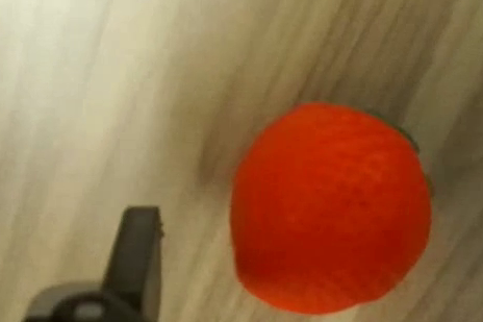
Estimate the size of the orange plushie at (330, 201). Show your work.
Physical size ≈ 4.3 cm
Edges: (330, 104), (330, 312)
Size in the image = 312 - 104 = 208 px
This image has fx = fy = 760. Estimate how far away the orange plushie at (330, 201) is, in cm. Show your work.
Distance from the camera = focal length * physical size / size in the image = 760 * 4.3 / 208 = 15.7 cm
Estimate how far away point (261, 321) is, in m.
0.203
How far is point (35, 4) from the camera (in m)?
0.178
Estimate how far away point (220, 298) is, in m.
0.202
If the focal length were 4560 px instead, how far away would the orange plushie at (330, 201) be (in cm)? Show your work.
Distance from the camera = focal length * physical size / size in the image = 4560 * 4.3 / 208 = 94.3 cm
